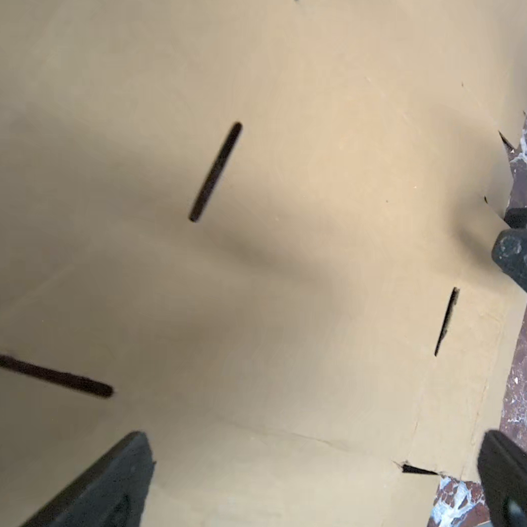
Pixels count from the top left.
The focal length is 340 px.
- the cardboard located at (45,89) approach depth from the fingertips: 0.046 metres
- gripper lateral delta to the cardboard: left 0.078 metres
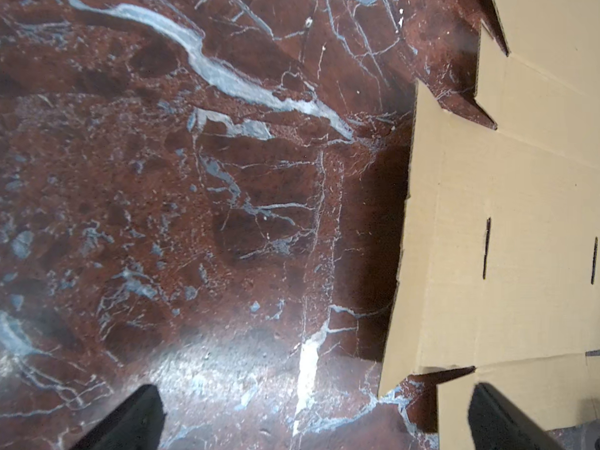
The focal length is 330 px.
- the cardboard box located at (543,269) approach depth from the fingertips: 0.145 metres
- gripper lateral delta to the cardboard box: right 0.175 metres
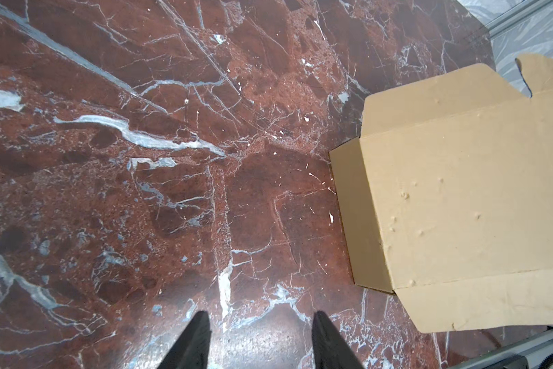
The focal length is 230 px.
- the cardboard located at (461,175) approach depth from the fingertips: 0.118 metres
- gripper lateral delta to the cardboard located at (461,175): right 0.170 metres
